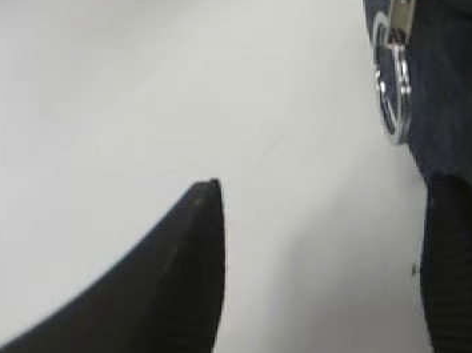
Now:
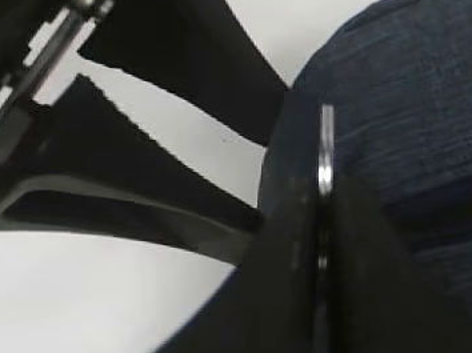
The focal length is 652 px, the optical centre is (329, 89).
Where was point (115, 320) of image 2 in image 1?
[126, 121]
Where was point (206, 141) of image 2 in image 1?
out of view
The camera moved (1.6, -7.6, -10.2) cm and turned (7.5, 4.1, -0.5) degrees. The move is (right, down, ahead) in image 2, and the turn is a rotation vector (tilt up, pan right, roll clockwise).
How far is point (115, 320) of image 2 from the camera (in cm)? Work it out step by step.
Same point in image 1: (126, 121)
Lens distortion: small
Corrected for the turn = (126, 121) rotated by (-7.5, -4.1, 0.5) degrees = (69, 208)
Shift in y = 208 - 320 = -112 px
Pixels from centre = 208 - 89 = 119 px
Depth = (focal length * move down - pixels from centre * move ahead) / shift = (652 * (-7.6) - 119 * (-10.2)) / (-112) = (-4955.2 - (-1213.8)) / (-112) = -3741.4 / (-112) = 33.4 cm
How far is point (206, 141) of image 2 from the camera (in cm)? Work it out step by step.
Same point in image 1: out of view, so can't triangulate
Depth by eye ~ 41.5 cm
